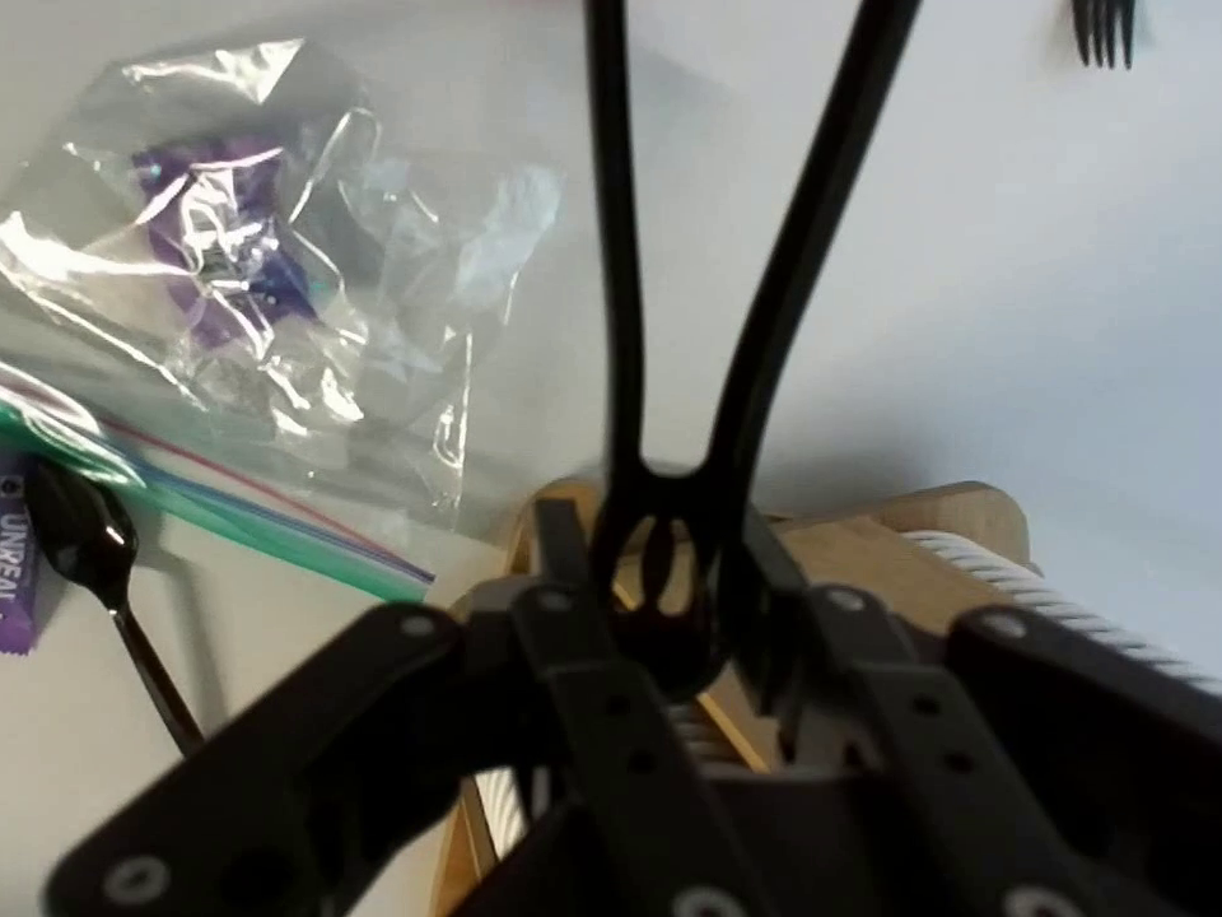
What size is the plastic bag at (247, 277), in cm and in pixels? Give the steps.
Actual size ≈ 15.5 cm
Opposite edges: (18, 171), (470, 380)
Apparent size = √((470 − 18)² + (380 − 171)²) = 498 px
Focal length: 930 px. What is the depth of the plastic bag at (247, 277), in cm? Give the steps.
Depth = focal length × actual size ÷ apparent size = 930 × 15.5 ÷ 498 = 28.9 cm
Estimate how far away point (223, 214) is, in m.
0.287
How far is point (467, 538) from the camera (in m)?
0.337
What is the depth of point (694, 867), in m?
0.073
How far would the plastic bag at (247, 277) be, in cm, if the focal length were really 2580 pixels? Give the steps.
Depth = focal length × actual size ÷ apparent size = 2580 × 15.5 ÷ 498 = 80.3 cm
